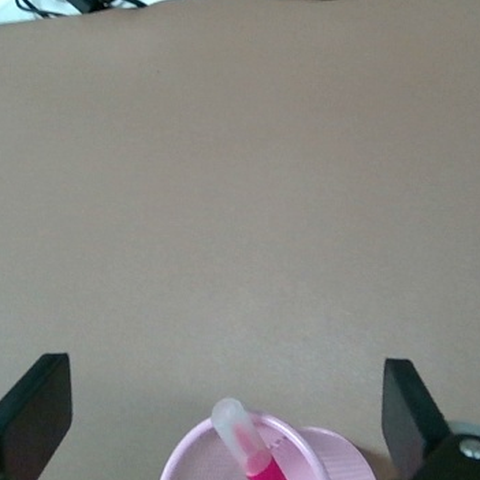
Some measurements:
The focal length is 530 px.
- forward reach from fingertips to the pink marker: 7cm
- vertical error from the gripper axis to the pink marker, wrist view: 5cm down
